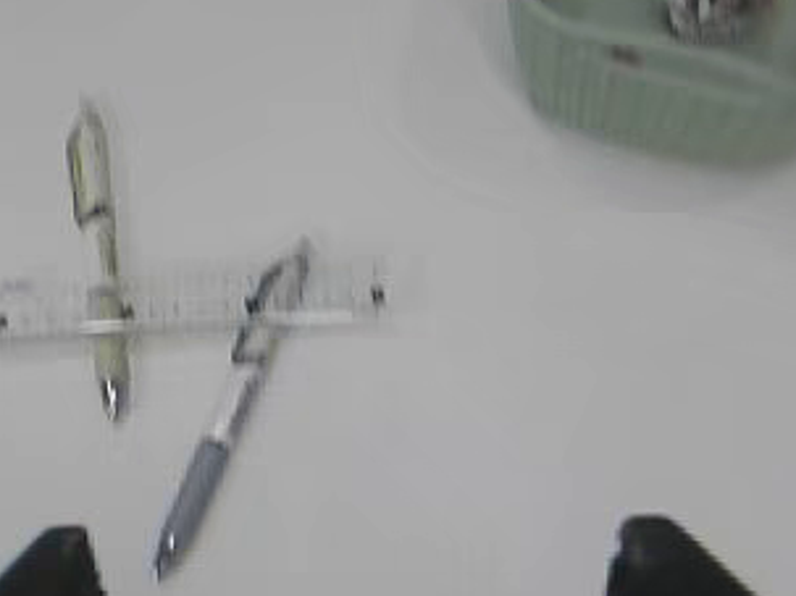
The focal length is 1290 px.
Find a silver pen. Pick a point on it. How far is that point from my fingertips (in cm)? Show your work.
Where the fingertips would meet: at (344, 559), depth ≈ 12.1 cm
Silver pen: at (285, 279), depth ≈ 51.7 cm
Forward = object depth - fingertip depth = 51.7 - 12.1 = 39.6 cm
Right of the fingertips ≈ -2.8 cm
Down from the fingertips ≈ -2.9 cm
Distance = √(forward² + right² + down²) = √(39.6² + (-2.8)² + (-2.9)²) = 39.8 cm
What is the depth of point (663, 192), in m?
0.533
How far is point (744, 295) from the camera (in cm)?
51.3
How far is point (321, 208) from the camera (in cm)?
53.8
